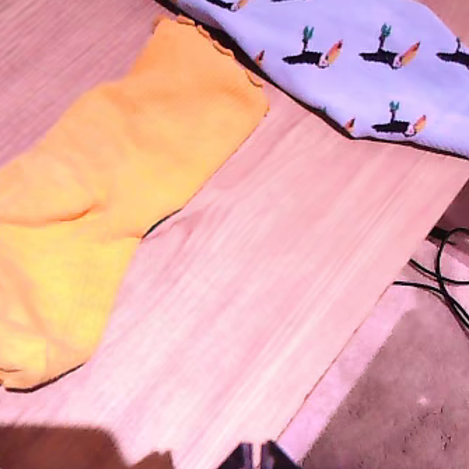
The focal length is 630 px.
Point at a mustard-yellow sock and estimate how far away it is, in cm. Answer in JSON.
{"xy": [93, 191], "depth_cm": 29.1}
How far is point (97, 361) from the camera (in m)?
0.269
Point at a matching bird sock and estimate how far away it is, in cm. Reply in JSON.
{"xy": [366, 44], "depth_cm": 34.9}
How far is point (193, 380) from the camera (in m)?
0.274
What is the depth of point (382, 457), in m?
1.084
